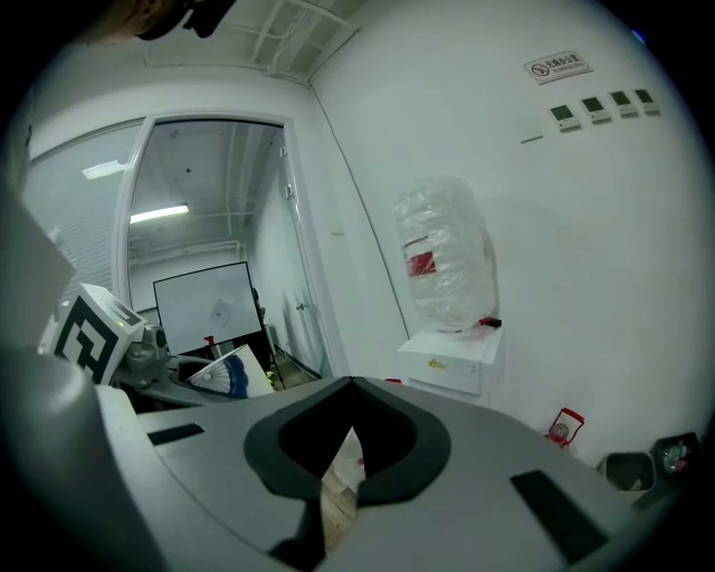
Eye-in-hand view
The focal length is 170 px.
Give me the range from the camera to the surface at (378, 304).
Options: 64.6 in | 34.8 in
34.8 in
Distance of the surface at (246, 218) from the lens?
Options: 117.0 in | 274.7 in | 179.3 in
117.0 in
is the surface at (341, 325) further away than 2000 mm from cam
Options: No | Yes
No
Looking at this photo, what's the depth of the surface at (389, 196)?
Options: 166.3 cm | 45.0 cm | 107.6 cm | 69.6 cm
69.6 cm
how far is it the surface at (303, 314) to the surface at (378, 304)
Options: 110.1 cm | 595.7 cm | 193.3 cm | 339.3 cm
110.1 cm
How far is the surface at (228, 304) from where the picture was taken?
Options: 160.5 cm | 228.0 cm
160.5 cm
